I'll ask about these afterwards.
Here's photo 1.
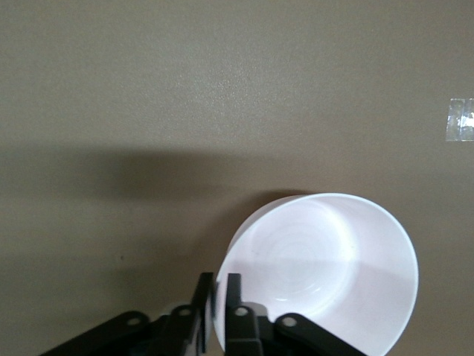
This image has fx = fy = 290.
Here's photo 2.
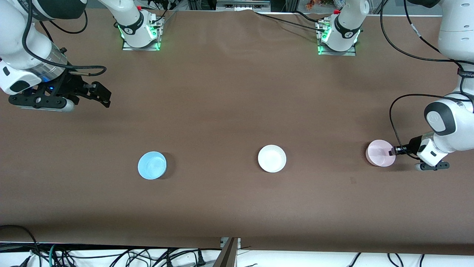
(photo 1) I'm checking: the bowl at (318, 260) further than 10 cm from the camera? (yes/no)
yes

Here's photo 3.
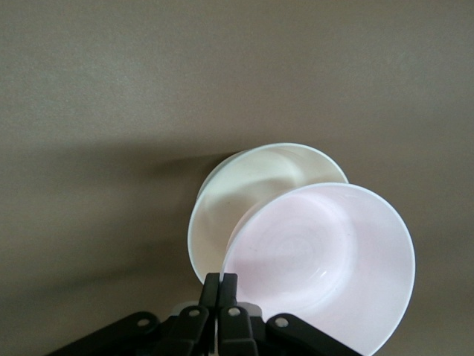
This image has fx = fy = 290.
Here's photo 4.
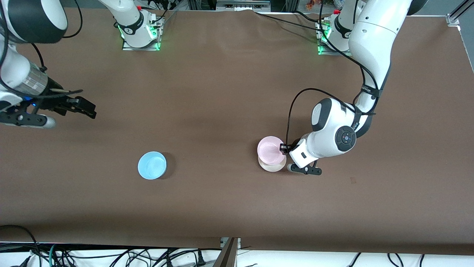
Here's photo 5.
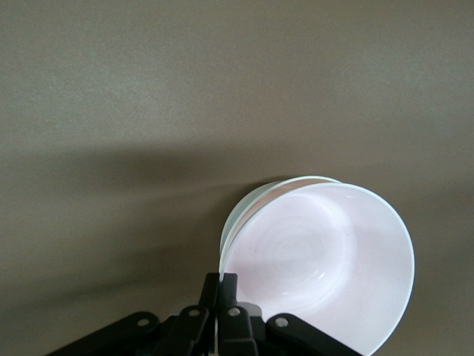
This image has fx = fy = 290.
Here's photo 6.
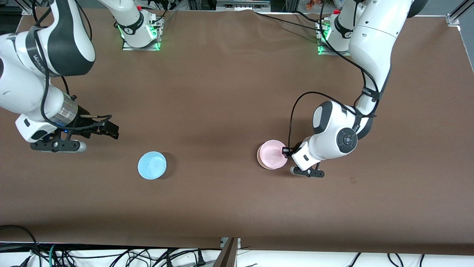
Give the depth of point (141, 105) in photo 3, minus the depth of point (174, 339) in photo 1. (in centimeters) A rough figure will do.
10 cm

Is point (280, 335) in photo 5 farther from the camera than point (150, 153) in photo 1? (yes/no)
no

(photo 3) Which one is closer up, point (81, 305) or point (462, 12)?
point (81, 305)

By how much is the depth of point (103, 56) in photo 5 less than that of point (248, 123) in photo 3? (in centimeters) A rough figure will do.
4 cm

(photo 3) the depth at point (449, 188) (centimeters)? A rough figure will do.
about 30 cm

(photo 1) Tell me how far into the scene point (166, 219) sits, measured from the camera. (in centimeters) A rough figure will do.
about 18 cm

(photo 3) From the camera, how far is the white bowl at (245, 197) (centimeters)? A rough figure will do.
about 22 cm

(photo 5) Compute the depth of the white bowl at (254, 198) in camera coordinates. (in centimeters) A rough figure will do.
about 20 cm

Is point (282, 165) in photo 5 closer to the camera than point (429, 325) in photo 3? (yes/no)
yes

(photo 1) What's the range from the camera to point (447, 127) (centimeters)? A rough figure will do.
about 20 cm

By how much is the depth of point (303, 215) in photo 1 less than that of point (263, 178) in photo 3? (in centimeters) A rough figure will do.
3 cm

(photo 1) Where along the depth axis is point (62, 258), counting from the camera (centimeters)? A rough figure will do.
about 18 cm

